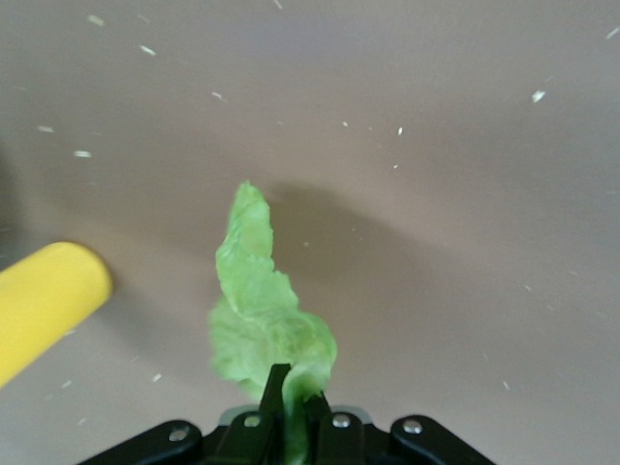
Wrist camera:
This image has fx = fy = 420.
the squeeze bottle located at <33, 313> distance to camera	8.5 inches
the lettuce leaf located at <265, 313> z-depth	6.6 inches
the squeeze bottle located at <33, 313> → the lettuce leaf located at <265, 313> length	5.2 inches
